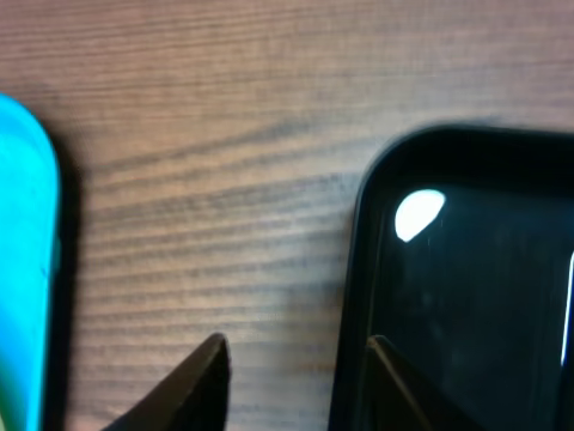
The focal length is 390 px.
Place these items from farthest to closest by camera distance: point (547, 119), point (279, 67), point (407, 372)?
point (279, 67) > point (547, 119) > point (407, 372)

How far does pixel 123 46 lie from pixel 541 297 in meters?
0.200

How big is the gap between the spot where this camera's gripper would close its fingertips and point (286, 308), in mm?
55

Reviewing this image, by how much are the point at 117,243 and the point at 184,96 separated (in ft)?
0.228

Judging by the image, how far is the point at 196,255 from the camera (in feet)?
0.523

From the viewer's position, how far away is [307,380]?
0.476ft

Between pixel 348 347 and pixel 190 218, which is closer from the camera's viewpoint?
pixel 348 347

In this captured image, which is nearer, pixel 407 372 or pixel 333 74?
pixel 407 372

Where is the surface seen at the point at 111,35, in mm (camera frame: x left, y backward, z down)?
(81, -181, -84)

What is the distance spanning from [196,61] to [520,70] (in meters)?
0.132

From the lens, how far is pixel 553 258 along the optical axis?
0.132 m

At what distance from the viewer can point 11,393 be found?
16.5cm

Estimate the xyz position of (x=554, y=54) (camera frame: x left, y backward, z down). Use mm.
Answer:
(-101, -142, -61)

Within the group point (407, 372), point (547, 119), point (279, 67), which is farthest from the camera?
point (279, 67)

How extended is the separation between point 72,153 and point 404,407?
0.568 ft

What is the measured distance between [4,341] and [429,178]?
0.624 feet

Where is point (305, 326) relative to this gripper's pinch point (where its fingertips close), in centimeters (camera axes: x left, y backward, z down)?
(-0.5, -5.3, 0.8)

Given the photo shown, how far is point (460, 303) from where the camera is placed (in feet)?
0.447

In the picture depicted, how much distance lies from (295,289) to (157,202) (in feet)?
0.227

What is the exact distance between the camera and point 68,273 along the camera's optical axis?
170mm

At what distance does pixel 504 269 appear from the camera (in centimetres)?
13.5

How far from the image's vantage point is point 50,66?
18.5 centimetres

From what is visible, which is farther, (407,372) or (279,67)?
(279,67)

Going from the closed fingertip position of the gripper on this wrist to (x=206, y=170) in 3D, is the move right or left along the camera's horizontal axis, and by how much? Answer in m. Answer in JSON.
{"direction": "left", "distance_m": 0.036}

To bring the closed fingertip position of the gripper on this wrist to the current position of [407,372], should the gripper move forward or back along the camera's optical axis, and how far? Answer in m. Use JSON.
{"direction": "back", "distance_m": 0.024}

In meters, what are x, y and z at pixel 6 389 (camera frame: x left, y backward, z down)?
(0.119, -0.166, 0.074)

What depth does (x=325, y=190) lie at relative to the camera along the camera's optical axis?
152 millimetres
